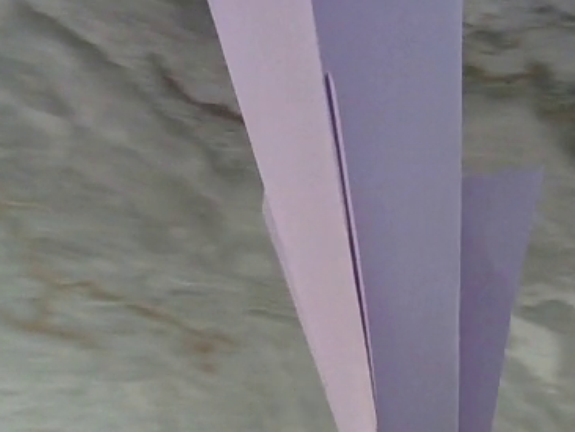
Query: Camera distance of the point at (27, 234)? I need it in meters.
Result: Maybe 0.202 m.
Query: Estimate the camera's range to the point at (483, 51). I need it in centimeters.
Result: 24.7 cm.
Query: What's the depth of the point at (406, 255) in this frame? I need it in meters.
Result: I'd say 0.095 m.
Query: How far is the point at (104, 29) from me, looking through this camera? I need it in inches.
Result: 8.4 in from the camera.
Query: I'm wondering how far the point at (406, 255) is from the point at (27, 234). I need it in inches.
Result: Best guess: 5.7 in.
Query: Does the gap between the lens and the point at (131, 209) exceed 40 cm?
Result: Nope
